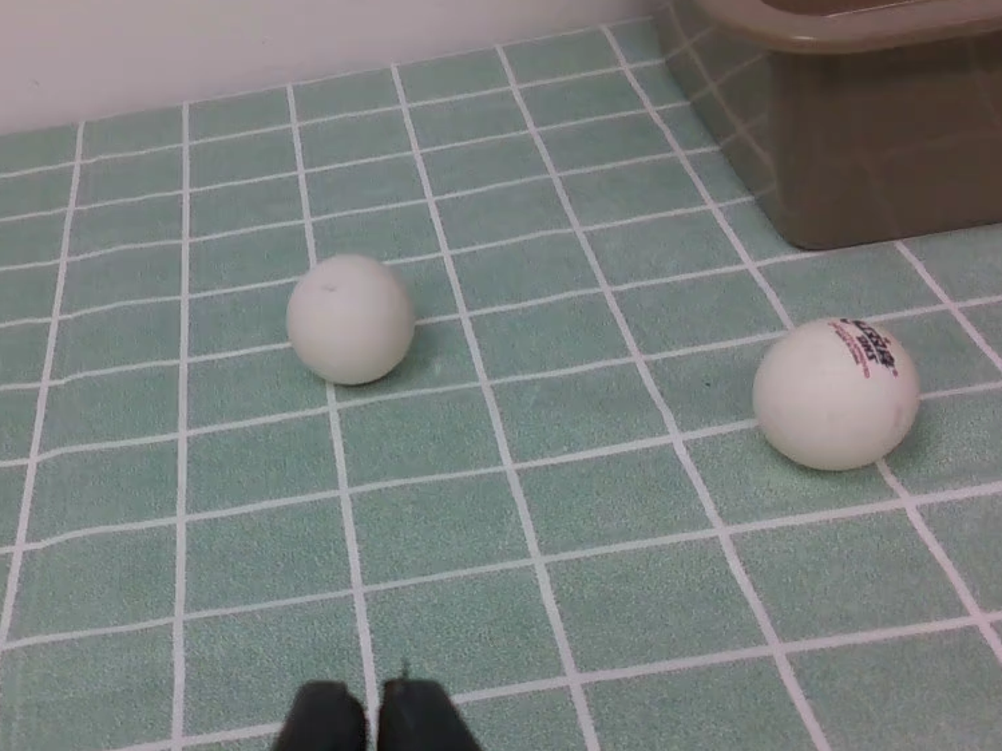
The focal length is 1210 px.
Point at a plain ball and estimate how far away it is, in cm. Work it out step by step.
Position in the image: (349, 319)
Endpoints: (305, 365), (397, 273)
Apparent size = √((397 − 305)² + (365 − 273)²) = 130 px
Physical size ≈ 4.0 cm
Distance from the camera = focal length × physical size / apparent size = 1210 × 4.0 / 130 = 37.2 cm
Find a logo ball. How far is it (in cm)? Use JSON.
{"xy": [836, 392], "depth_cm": 30.8}
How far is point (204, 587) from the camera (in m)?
0.33
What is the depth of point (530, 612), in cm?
30.3
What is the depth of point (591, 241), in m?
0.43
